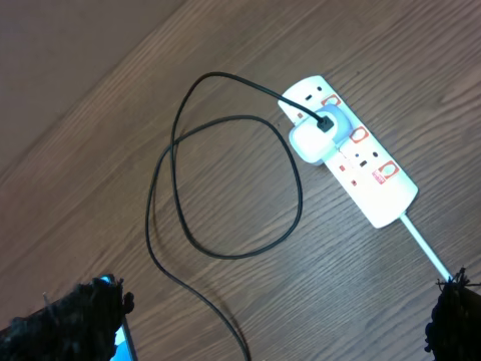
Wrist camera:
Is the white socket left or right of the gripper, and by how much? 0.095 m to the right
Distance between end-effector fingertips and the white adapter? Approx. 0.290 m
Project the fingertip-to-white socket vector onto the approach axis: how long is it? Approx. 0.275 m
